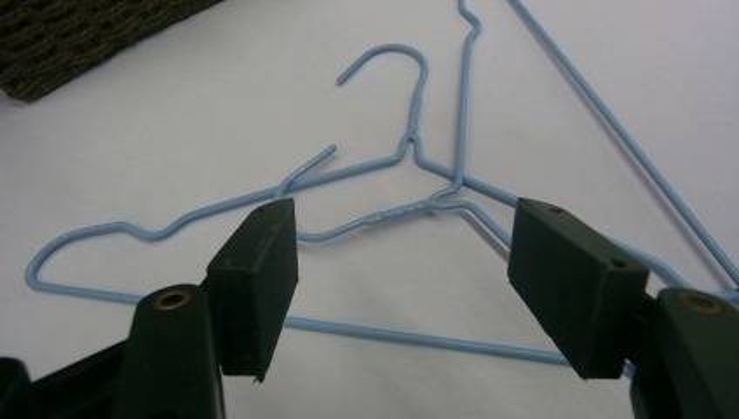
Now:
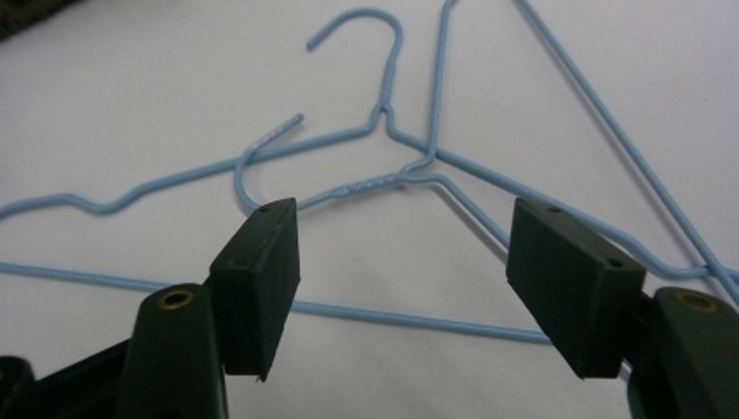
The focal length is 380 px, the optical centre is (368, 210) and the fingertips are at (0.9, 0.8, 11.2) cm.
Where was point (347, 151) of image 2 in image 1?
[378, 179]
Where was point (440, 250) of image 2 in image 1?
[469, 274]
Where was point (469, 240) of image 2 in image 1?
[497, 263]
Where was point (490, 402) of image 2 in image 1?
out of view
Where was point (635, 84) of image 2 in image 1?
[653, 108]
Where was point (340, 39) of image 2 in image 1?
[369, 74]
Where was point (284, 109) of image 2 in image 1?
[318, 141]
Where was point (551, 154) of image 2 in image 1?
[575, 179]
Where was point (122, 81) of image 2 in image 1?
[168, 116]
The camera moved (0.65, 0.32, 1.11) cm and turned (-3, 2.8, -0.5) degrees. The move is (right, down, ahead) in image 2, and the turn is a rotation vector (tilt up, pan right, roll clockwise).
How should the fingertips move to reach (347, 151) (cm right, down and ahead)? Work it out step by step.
Match in image 1: (378, 179)
Lens distortion: small
Corrected for the turn = (378, 179) rotated by (3, -2.8, 0.5) degrees = (360, 159)
Disparity in x = 360 - 347 = 13 px
Pixels from centre = 360 - 368 = -8 px
Depth = (focal length * move right - pixels from centre * move ahead) / disparity = (380 * 0.65 - (-8) * 1.11) / 13 = (247 - (-8.88)) / 13 = 255.88 / 13 = 19.7 cm
Right of the camera = (x - centre x) * depth / focal length = (347 - 368) * 19.7 / 380 = -1.1 cm
Down from the camera = (y - centre y) * depth / focal length = (151 - 210) * 19.7 / 380 = -3.1 cm
From the fingertips = (right, down, depth) - fingertips = (-1.1, -3.1, 19.7) - (0.9, 0.8, 11.2) = (-2.0, -3.9, 8.5) cm
Between the fingers? no
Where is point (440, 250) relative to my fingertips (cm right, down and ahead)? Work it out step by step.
Match in image 1: (469, 274)
Lens distortion: small
Corrected for the turn = (469, 274) rotated by (3, -2.8, 0.5) degrees = (448, 254)
Disparity in x = 448 - 440 = 8 px, too small to triangulate
Depth by eye ~ 17.8 cm
Right of the camera = (x - centre x) * depth / focal length = (440 - 368) * 17.8 / 380 = 3.4 cm
Down from the camera = (y - centre y) * depth / focal length = (250 - 210) * 17.8 / 380 = 1.9 cm
From the fingertips = (right, down, depth) - fingertips = (3.4, 1.9, 17.8) - (0.9, 0.8, 11.2) = (2.5, 1.1, 6.6) cm
Between the fingers? no
